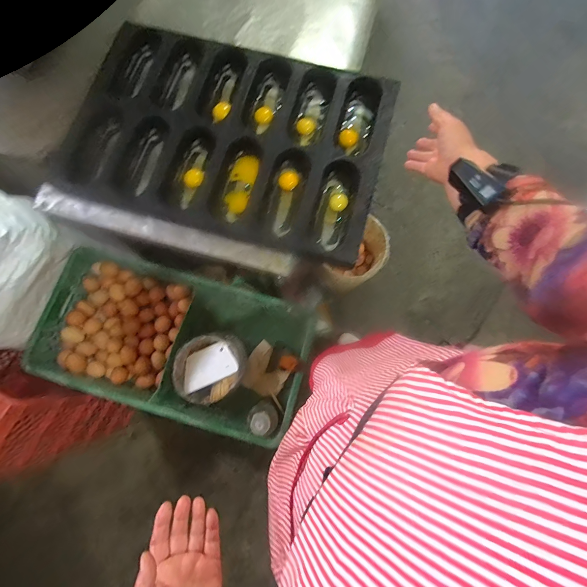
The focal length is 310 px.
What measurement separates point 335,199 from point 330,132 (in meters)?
0.13

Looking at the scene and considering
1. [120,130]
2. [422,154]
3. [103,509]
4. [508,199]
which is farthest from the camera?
[103,509]

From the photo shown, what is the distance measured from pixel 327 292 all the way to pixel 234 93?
845 mm

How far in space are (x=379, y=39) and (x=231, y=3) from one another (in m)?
0.92

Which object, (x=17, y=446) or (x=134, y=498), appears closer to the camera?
(x=17, y=446)

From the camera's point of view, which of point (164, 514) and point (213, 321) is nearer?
point (164, 514)

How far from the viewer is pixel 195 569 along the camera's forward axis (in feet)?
1.13

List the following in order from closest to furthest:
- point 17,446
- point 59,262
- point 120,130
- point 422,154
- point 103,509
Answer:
point 422,154
point 120,130
point 17,446
point 59,262
point 103,509

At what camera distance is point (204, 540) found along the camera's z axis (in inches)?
14.33

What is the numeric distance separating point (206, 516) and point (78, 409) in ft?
2.34

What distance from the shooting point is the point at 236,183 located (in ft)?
2.00

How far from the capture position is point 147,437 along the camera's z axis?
122.5cm

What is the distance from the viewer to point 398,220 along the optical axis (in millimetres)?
1437

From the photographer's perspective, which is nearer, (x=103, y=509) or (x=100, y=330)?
(x=100, y=330)

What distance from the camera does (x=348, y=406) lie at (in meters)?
0.33

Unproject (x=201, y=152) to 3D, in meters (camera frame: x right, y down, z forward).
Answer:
(-0.187, -0.287, 0.626)

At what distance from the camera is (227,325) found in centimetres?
90.8

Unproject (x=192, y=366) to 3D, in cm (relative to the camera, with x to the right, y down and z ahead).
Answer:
(-26.3, 19.1, 80.6)

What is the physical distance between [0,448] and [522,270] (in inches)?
38.34

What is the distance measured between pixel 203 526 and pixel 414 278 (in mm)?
1342

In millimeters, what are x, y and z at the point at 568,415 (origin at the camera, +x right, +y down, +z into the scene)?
(140, 62, 157)

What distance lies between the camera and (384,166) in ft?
4.54

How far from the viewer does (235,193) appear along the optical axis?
592 mm
